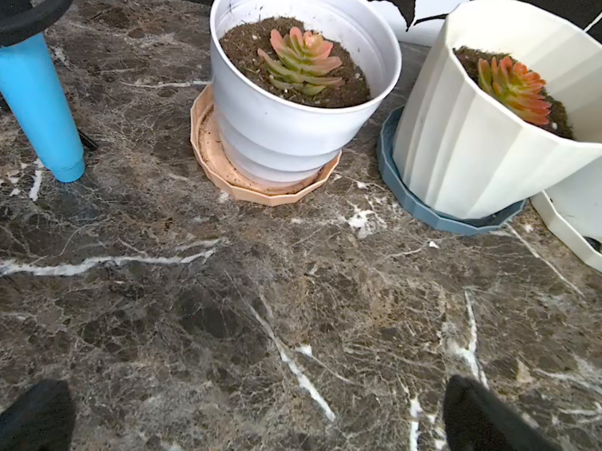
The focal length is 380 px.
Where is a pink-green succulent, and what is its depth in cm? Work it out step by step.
Location: (306, 61)
Edge pixels: (289, 30), (314, 95)
Span in the image = √((314 - 289)² + (95 - 30)²) = 70 px
Real span ≈ 4.9 cm
Distance = focal length × real span / span in the image = 380 × 4.9 / 70 = 26.6 cm
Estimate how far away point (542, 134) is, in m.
0.224
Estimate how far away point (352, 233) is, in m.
0.314
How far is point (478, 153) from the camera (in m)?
0.255
